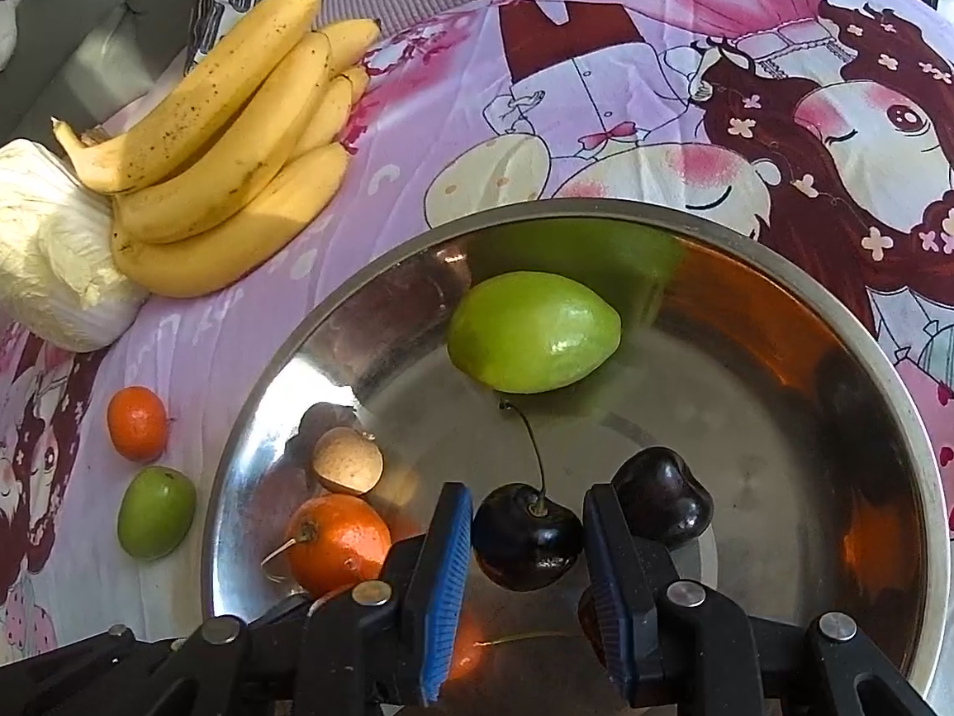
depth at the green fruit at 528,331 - 5.9 inches
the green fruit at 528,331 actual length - 2.1 inches
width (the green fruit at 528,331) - 1.5 inches
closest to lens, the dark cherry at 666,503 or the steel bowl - the dark cherry
